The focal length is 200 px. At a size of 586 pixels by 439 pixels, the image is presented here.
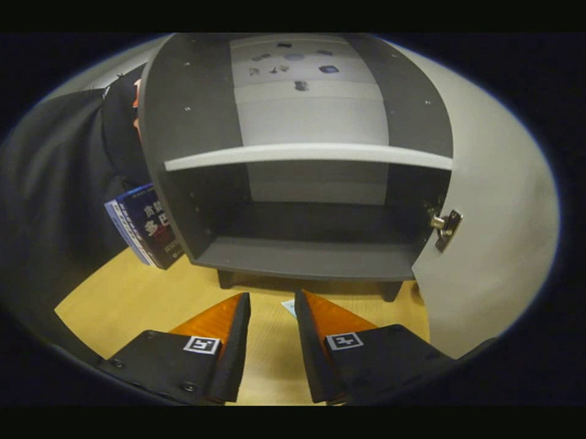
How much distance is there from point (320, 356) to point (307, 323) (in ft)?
0.104

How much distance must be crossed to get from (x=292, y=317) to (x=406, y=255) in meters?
0.246

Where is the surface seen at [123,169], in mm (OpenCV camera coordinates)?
(-870, -319, 737)

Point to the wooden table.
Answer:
(136, 298)

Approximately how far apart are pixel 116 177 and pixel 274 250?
104.1 centimetres

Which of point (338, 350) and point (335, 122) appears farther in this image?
point (335, 122)

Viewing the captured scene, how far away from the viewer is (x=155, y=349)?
0.052 metres

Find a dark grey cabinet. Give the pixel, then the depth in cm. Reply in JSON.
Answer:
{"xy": [301, 259], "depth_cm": 34.3}

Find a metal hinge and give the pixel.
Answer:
(447, 227)

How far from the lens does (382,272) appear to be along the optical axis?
0.945 feet

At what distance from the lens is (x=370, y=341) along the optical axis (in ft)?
0.229

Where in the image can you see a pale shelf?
(311, 153)

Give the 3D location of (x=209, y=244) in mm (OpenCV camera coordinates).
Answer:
(-171, 58, 385)

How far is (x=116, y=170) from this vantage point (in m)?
0.736

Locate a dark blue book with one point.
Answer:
(145,227)

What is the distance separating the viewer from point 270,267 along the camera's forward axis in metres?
0.327

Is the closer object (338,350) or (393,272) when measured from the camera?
(338,350)

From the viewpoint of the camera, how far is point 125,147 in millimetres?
670

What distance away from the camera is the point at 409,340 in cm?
6.3

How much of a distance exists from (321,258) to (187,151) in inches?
12.55

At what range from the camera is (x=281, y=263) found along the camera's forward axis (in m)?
0.336

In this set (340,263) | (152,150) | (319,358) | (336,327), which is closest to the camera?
(319,358)
